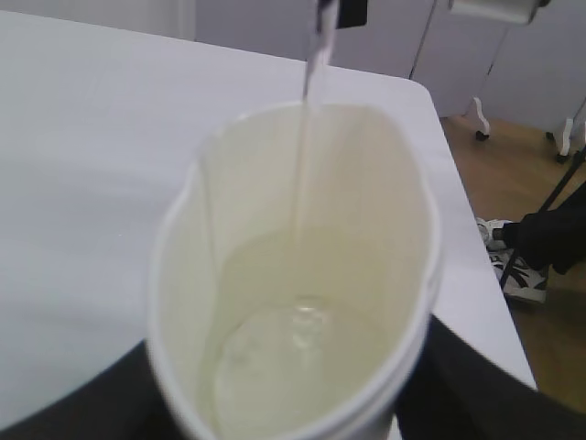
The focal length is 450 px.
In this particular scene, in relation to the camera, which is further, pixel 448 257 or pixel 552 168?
pixel 552 168

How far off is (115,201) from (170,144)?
75 millimetres

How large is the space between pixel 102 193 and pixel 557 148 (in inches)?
96.01

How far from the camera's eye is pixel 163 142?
341 mm

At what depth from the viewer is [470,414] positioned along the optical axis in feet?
0.21

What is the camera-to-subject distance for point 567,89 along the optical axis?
7.112ft

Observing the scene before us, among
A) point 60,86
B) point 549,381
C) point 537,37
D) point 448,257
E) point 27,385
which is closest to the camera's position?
point 27,385

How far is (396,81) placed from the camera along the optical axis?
19.95 inches

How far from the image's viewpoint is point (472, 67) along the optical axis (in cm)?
202.0

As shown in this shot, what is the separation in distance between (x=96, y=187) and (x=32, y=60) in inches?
7.73

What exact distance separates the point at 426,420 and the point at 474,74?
7.277 ft

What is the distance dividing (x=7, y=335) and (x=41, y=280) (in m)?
0.03

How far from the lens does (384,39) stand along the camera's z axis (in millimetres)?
1751

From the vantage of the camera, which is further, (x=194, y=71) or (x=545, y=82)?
(x=545, y=82)

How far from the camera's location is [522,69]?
6.888ft

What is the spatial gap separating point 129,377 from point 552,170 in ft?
7.66

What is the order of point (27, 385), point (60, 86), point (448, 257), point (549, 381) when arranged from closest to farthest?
point (27, 385) → point (448, 257) → point (60, 86) → point (549, 381)

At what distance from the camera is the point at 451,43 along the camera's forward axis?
189.6cm

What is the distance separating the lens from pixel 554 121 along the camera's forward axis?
2.28m

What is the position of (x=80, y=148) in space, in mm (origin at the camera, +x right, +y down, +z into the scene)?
(-149, -40, 318)

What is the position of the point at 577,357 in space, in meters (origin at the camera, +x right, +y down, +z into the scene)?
(0.724, 0.389, 1.157)

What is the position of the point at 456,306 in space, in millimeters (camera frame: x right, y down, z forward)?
(93, 58, 259)

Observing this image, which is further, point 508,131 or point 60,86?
point 508,131
